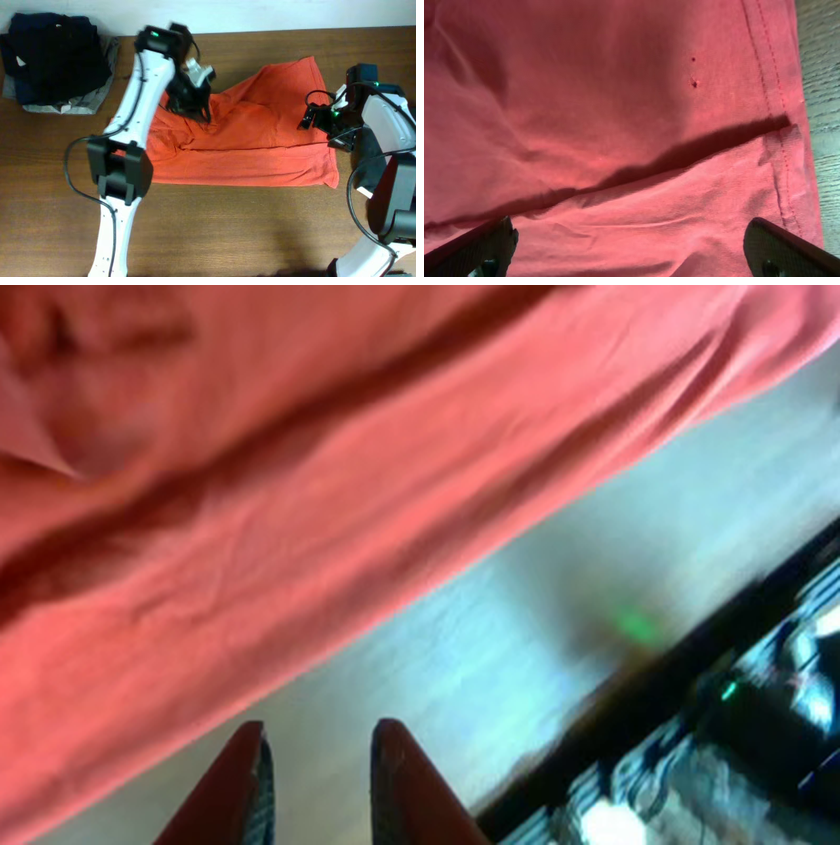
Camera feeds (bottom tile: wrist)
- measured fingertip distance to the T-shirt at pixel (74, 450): 124 mm.
